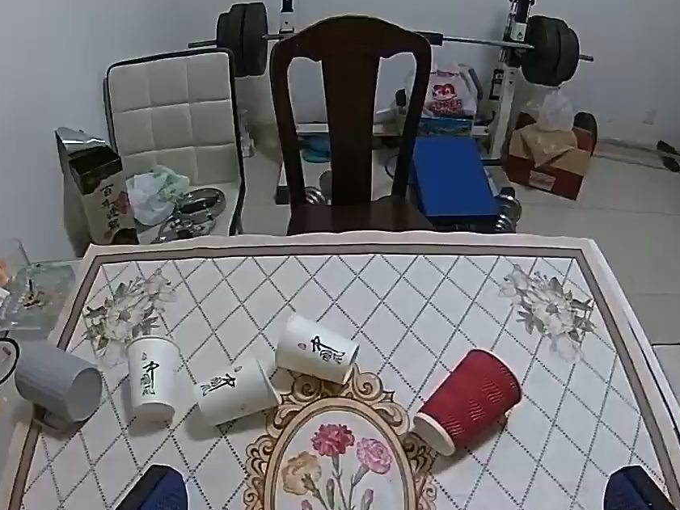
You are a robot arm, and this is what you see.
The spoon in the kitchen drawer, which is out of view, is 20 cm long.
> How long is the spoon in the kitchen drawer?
20 cm
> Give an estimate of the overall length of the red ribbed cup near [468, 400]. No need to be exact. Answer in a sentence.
That's around 13 centimeters.
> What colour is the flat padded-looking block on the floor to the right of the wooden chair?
The block is blue.
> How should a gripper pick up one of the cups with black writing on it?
Grip it gently around the sides, as it looks like a thin paper cup that could be crushed.
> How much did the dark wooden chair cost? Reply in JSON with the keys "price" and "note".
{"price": null, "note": "The photo can't show what the chair cost."}
